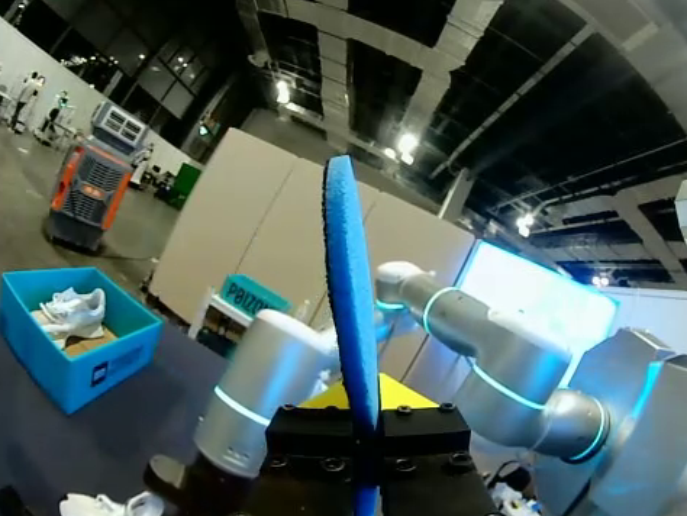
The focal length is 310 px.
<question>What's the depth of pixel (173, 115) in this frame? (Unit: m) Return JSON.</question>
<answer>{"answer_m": 5.88}</answer>
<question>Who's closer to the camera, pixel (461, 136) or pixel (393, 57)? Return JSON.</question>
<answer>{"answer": "pixel (393, 57)"}</answer>
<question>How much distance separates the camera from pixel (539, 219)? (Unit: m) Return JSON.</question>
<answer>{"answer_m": 6.07}</answer>
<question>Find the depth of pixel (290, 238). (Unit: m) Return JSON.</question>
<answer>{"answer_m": 2.40}</answer>
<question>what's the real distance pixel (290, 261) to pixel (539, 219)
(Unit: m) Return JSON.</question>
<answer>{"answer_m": 6.27}</answer>
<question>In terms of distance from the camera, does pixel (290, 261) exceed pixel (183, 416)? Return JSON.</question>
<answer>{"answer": true}</answer>
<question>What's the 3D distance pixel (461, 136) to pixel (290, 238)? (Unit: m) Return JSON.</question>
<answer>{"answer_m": 4.64}</answer>
